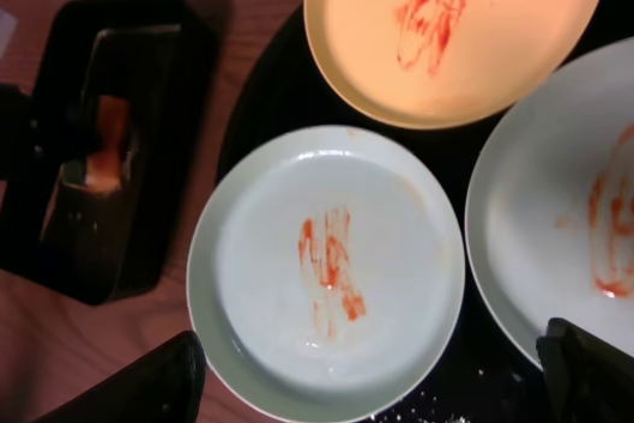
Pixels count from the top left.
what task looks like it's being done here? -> Probably cleaning sauce off plates
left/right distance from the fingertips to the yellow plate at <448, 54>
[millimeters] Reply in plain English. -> 54 millimetres right.
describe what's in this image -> Three round plates smeared with red sauce sit on a dark surface, with a black tray holding a reddish-orange item on a wooden table to the left and dark gripper fingers at the bottom edges.
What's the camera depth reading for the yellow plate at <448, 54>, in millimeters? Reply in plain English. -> About 249 millimetres.
